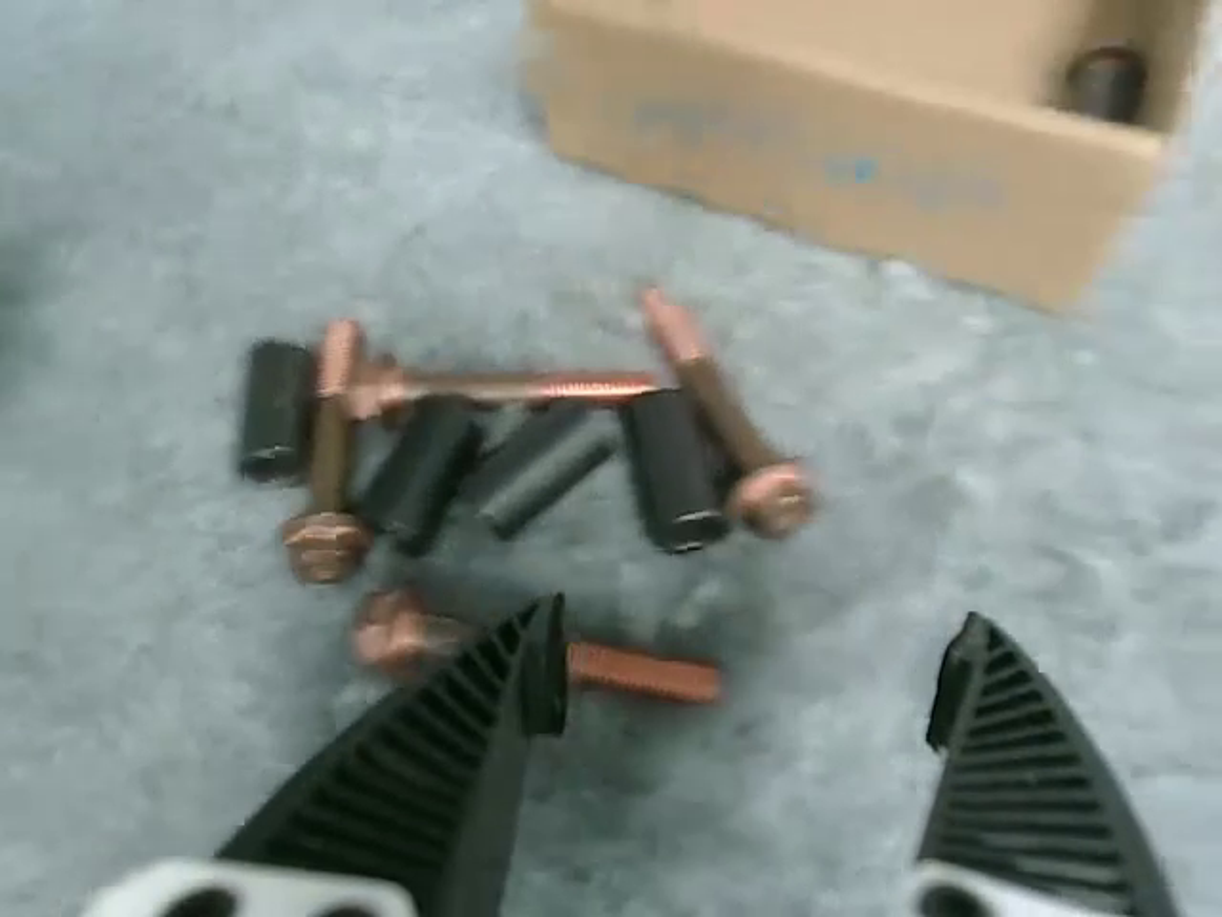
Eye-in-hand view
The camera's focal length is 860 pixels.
Dragging the cardboard box at <884, 128> to the right in the image: toward the centre or away from the centre? Format: JSON
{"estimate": "away from the centre"}

In a left-to-right scan of the image, is the cardboard box at <884, 128> met before or after the midpoint? Format: JSON
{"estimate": "after"}

